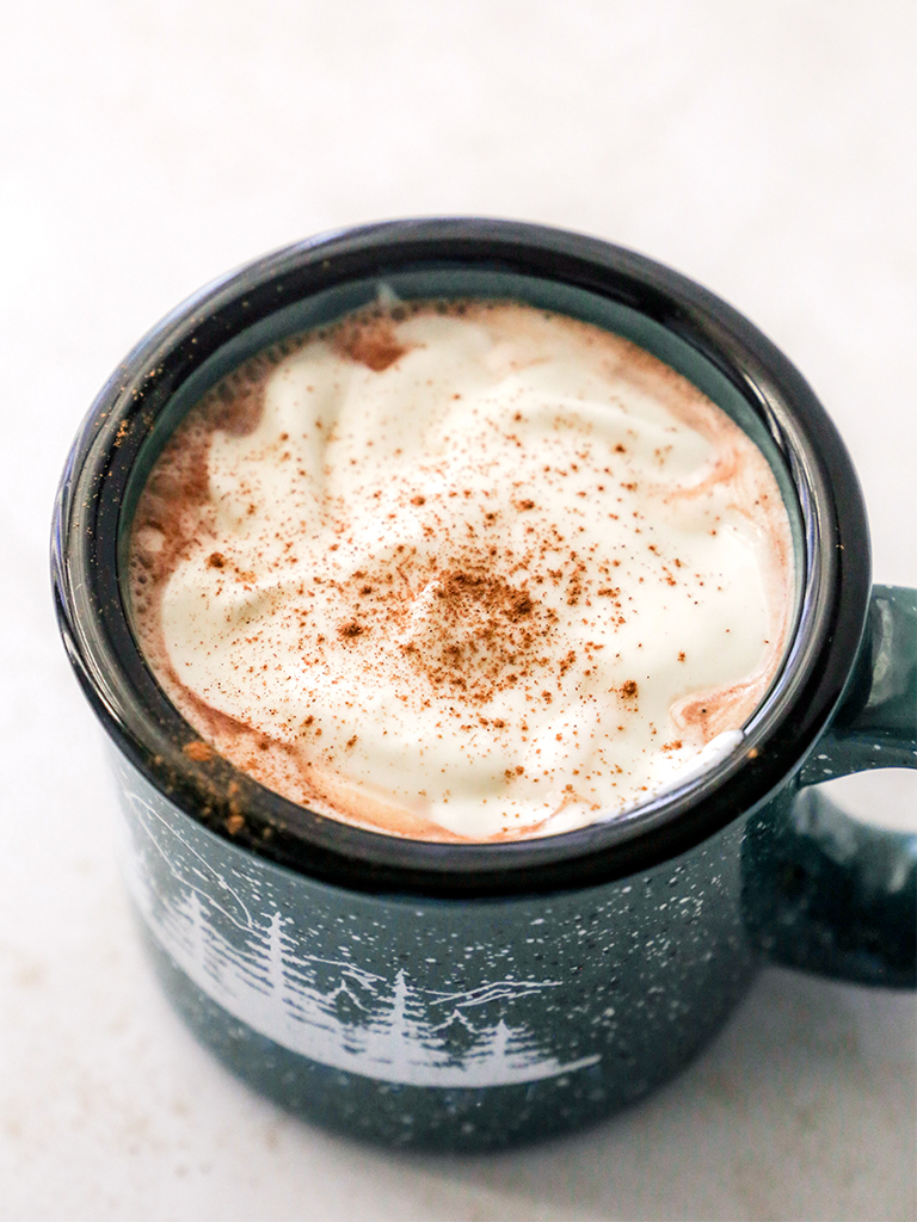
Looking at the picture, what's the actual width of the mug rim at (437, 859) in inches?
approximately 3.5 in
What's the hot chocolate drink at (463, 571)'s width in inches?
approximately 3.1 in
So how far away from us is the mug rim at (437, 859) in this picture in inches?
approximately 9.3 in
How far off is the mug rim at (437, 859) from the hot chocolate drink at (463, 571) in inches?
approximately 1.8 in
